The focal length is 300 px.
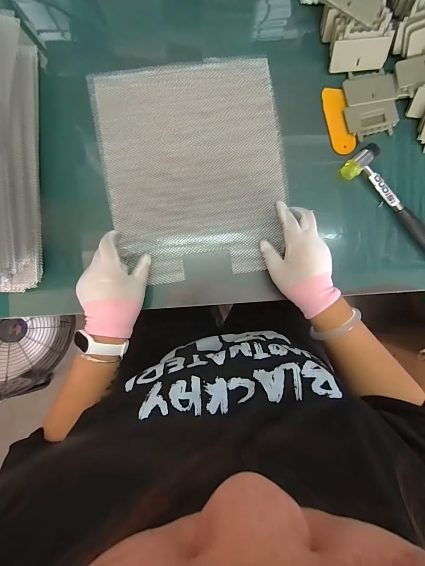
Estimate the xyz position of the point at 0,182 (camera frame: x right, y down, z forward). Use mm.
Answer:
(-266, -126, 372)

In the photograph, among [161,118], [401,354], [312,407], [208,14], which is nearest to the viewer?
[312,407]

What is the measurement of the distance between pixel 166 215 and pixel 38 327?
0.739m

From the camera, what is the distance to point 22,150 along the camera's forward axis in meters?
0.419

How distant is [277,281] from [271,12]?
39.76 inches

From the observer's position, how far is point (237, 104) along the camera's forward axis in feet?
1.520

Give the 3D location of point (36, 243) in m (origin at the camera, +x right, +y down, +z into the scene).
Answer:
(-0.257, -0.057, 0.431)

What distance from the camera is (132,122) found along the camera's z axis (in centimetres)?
43.3

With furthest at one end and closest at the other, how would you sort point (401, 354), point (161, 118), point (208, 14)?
point (401, 354), point (208, 14), point (161, 118)

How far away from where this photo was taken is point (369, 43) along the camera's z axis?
1.478 ft

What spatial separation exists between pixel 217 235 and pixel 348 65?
0.335 m

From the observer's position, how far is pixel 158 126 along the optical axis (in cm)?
45.0

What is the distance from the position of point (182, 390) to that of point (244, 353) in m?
0.084

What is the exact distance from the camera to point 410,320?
3.783 feet

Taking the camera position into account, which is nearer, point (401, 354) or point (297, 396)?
point (297, 396)

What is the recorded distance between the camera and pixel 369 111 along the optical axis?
0.471 metres

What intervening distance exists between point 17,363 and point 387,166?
1.101m

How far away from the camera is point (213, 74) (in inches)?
18.06

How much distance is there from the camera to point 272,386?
29.4 cm

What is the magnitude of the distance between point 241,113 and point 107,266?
31.4 centimetres

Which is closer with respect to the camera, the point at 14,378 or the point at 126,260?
the point at 126,260

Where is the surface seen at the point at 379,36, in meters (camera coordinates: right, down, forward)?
(0.251, -0.371, 0.445)

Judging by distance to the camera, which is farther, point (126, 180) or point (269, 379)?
point (126, 180)
